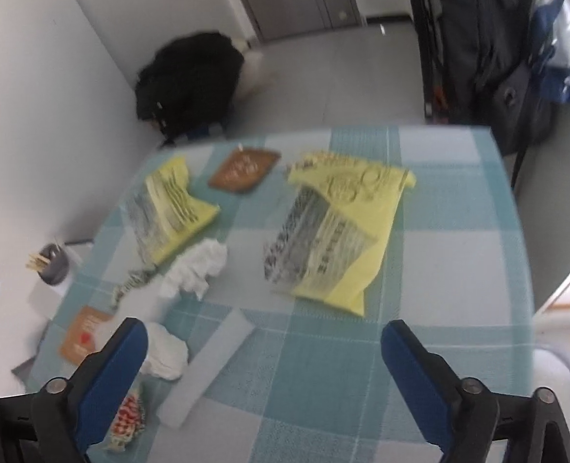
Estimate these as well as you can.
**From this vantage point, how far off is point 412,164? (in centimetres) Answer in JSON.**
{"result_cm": 24.2}

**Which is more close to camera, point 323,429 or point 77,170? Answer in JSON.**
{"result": "point 323,429"}

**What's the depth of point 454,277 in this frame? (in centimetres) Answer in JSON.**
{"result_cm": 17.2}

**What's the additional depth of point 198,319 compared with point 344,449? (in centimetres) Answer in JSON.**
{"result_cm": 8.4}

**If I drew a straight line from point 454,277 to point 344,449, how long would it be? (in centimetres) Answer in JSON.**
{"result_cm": 12.5}

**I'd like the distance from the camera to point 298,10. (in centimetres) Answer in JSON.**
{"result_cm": 186.5}

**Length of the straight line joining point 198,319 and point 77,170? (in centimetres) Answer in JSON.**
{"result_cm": 98.7}

